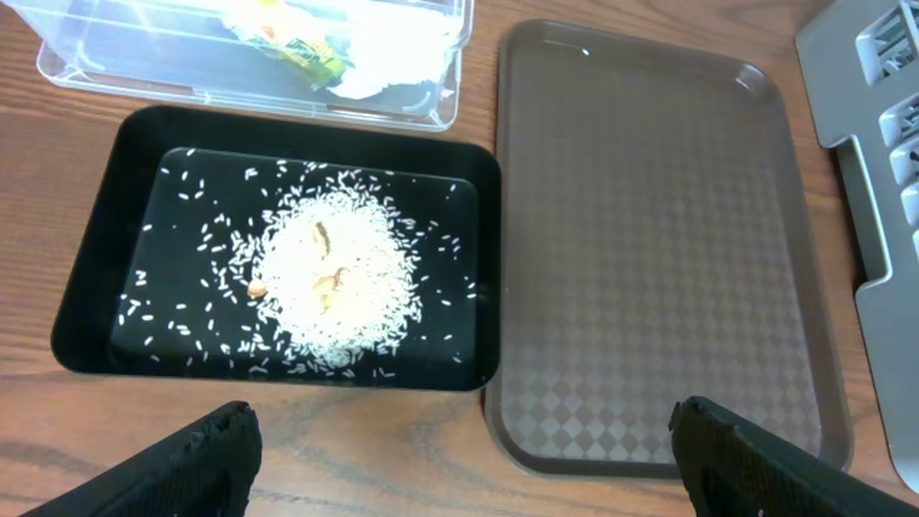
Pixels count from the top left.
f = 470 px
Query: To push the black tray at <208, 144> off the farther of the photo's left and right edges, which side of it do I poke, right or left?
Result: left
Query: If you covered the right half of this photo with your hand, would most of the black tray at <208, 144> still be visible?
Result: yes
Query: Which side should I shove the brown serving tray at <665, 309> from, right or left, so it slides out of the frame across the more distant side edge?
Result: right
